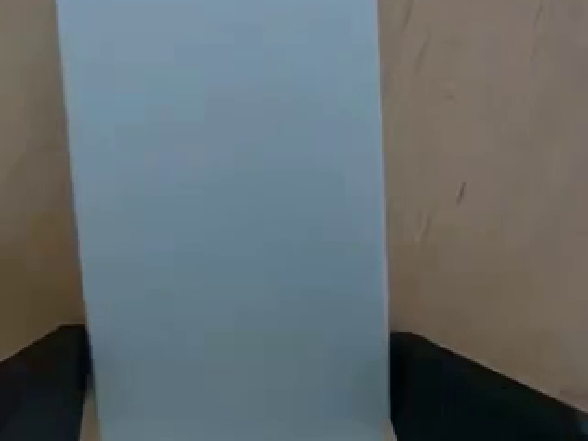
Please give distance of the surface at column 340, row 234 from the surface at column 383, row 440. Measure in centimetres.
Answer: In the real scene, the surface at column 340, row 234 and the surface at column 383, row 440 are separated by 3.8 cm, point to point.
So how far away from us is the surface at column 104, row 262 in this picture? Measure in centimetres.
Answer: The z-distance from the camera to the surface at column 104, row 262 is 9.8 cm.
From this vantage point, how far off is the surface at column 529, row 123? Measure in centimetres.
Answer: From where the picture was taken, the surface at column 529, row 123 is about 11.6 cm away.
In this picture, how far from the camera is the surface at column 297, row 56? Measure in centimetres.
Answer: The surface at column 297, row 56 has a depth from the camera of 10.1 cm.
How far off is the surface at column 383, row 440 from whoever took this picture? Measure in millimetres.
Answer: From where the picture was taken, the surface at column 383, row 440 is about 110 mm away.
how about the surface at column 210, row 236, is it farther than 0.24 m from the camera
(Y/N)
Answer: N
